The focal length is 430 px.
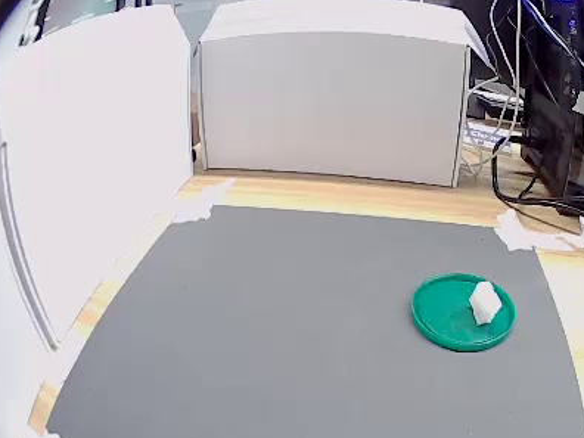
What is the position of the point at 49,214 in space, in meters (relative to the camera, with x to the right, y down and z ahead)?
(-0.210, -0.009, 0.273)

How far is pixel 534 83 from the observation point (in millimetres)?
496

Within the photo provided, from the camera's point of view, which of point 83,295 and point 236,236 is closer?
point 83,295

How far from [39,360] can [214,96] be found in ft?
1.335

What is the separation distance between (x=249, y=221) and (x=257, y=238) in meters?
0.034

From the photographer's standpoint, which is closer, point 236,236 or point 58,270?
point 58,270

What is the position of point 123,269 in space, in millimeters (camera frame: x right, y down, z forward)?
(-176, 47, 383)

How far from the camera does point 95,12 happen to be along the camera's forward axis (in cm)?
221.5

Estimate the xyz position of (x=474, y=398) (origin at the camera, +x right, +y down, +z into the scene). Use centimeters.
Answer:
(11.5, 11.7, 22.9)

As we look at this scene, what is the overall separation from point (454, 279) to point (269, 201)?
233mm

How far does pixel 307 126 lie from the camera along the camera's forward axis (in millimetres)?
512

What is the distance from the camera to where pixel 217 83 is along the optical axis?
0.507 metres

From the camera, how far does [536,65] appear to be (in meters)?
0.468

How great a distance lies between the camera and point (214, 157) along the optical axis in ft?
1.871

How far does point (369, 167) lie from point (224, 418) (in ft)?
1.221

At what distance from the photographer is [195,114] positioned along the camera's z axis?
1.809 ft

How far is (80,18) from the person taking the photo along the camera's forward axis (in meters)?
2.082

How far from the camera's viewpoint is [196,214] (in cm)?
46.7

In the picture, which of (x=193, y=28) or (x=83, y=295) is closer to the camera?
(x=83, y=295)

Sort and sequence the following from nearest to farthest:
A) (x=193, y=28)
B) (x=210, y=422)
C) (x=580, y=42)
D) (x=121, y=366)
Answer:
(x=210, y=422) < (x=121, y=366) < (x=580, y=42) < (x=193, y=28)

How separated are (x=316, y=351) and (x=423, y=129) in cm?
31.1

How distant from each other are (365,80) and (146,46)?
0.885 feet

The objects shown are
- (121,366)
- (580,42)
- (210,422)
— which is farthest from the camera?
(580,42)
